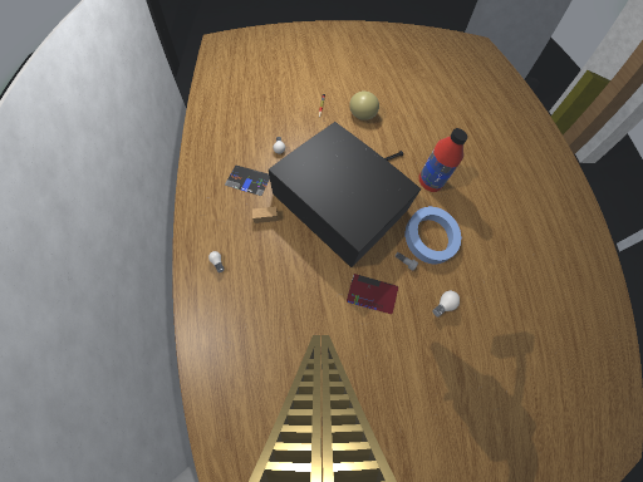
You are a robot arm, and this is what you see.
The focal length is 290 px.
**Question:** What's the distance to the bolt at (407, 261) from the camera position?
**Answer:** 51.9 centimeters or so.

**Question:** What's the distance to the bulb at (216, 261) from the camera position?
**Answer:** 49.8 centimeters or so.

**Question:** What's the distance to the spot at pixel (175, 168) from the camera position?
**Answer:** 98.4 centimeters or so.

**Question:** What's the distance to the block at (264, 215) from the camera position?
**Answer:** 53.2 centimeters or so.

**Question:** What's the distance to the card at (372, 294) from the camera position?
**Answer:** 50.8 centimeters or so.

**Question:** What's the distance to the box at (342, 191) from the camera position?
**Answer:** 48.3 centimeters or so.

